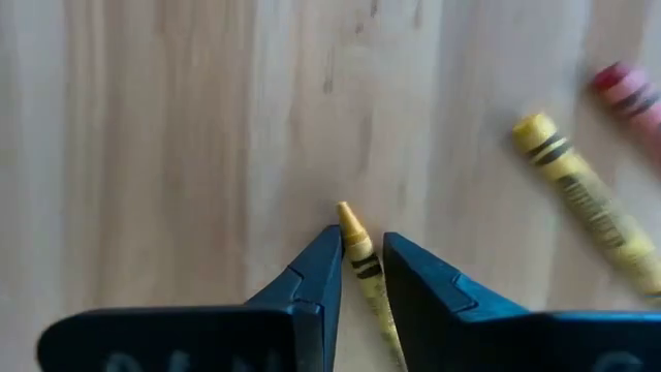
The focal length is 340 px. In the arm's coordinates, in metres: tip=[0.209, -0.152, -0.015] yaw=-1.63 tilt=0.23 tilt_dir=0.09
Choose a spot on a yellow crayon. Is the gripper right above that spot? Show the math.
Yellow crayon: at (356, 243)
Where the gripper would land: (368, 244)
Offset right in the picture ≈ -0.004 m
Offset up in the picture ≈ 0.002 m
Picture right, in the arm's axes = (cos(yaw), sin(yaw)) = (cos(-1.63), sin(-1.63)) = (-0.059, -0.998)
Picture up, in the arm's axes = (-sin(yaw), cos(yaw)) = (0.998, -0.059)
Move = offset right × picture right + offset up × picture up = -0.004 × (-0.059, -0.998) + 0.002 × (0.998, -0.059) = (0.002, 0.004) m
Target = tip + move = (0.209, -0.152) + (0.002, 0.004) = (0.211, -0.148) m
Length of the move = √(0.002² + 0.004²) = 0.004 m
Lined up (within 0.02 m)? 0.004 < 0.02, so yes
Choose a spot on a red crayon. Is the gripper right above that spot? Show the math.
Red crayon: at (625, 88)
Where the gripper would land: (368, 244)
Offset right in the picture ≈ 0.074 m
Offset up in the picture ≈ 0.048 m
Picture right, in the arm's axes = (cos(yaw), sin(yaw)) = (cos(-1.63), sin(-1.63)) = (-0.059, -0.998)
Picture up, in the arm's axes = (-sin(yaw), cos(yaw)) = (0.998, -0.059)
Move = offset right × picture right + offset up × picture up = 0.074 × (-0.059, -0.998) + 0.048 × (0.998, -0.059) = (0.044, -0.077) m
Target = tip + move = (0.209, -0.152) + (0.044, -0.077) = (0.253, -0.229) m
Length of the move = √(0.044² + (-0.077)²) = 0.089 m
Lined up (within 0.02 m)? 0.089 ≥ 0.02, so no
